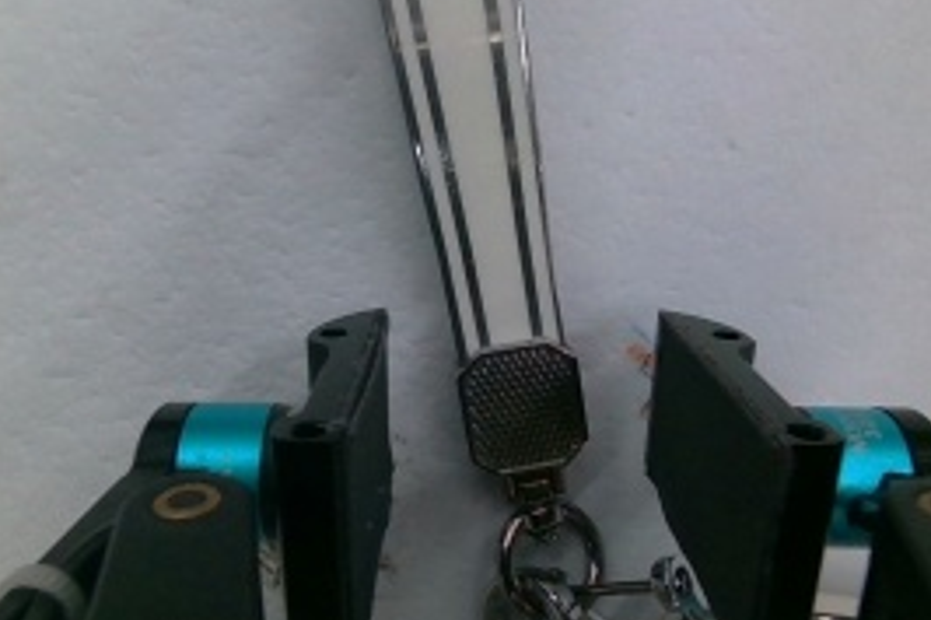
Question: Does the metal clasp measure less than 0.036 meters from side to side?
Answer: Yep.

